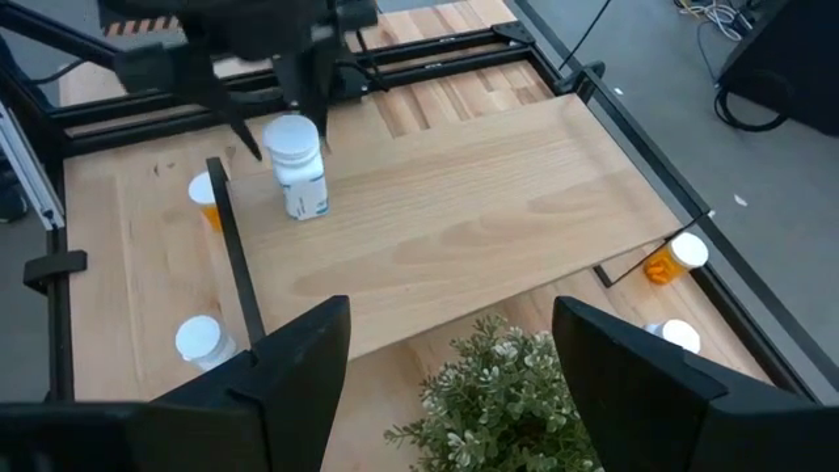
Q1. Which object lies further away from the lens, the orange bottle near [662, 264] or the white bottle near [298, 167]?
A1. the orange bottle

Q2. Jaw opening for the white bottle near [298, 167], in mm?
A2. 40 mm

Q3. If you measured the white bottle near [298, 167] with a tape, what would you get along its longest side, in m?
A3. 0.091 m

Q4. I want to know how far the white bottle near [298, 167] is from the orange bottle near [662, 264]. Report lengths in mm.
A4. 457 mm

